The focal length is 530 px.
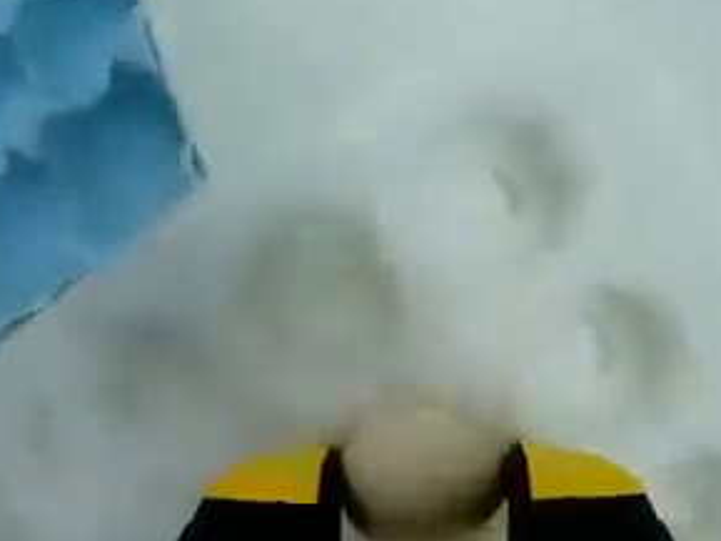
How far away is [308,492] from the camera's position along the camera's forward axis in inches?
3.48

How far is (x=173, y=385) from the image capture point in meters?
0.14

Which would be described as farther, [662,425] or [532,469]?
[662,425]

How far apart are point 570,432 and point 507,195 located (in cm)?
6.9

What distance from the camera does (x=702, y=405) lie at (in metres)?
0.14

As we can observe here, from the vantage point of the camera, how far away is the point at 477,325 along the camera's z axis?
0.418ft

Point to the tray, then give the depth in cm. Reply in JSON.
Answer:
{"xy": [18, 123], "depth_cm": 13.6}

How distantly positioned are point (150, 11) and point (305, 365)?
136 millimetres

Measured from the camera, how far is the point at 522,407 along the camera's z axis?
12.7 cm

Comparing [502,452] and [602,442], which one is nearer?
[502,452]

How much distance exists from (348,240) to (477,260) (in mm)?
34

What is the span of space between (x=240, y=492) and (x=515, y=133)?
120 mm

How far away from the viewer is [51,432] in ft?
0.47

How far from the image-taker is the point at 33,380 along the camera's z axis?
14.4 cm

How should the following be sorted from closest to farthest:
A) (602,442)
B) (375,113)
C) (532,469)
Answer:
(532,469) → (602,442) → (375,113)

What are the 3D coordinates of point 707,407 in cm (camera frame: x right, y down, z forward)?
(10.6, 4.7, 13.5)

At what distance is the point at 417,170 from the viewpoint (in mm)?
142

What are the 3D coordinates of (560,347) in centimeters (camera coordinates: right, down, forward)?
(5.1, 2.1, 12.8)
